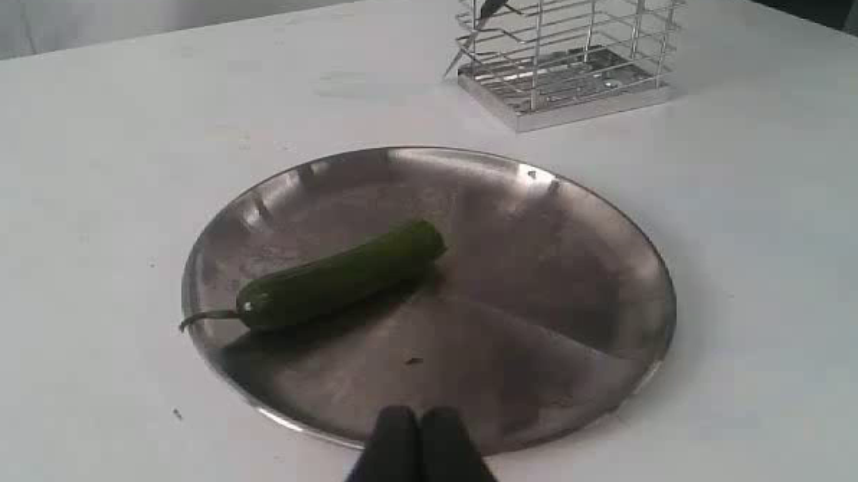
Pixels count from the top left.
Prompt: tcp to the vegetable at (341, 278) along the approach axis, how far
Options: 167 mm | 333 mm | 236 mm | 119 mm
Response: 236 mm

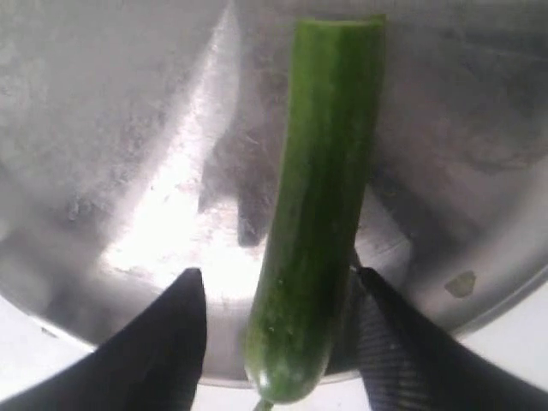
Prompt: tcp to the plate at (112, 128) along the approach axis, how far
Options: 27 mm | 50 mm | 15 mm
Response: 50 mm

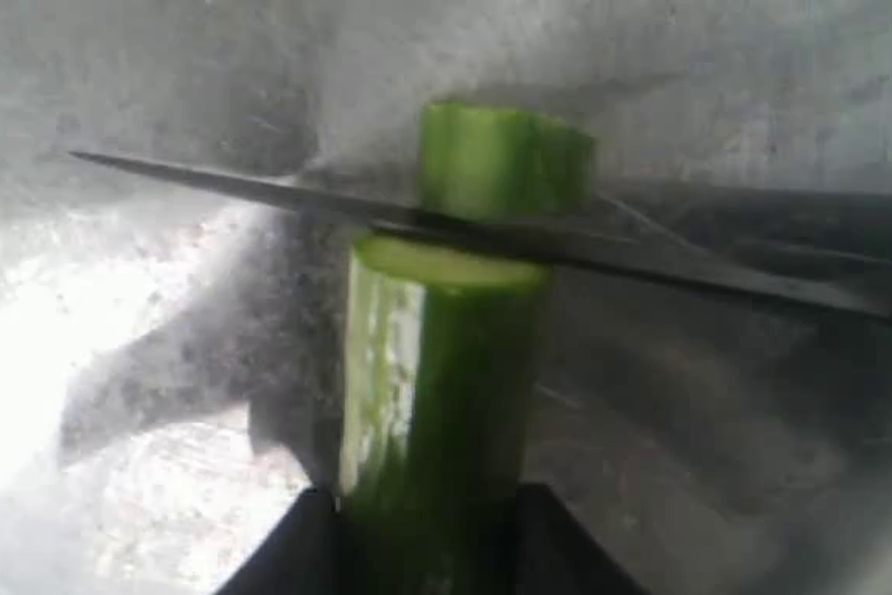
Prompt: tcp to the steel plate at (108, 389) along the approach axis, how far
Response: 17 mm.

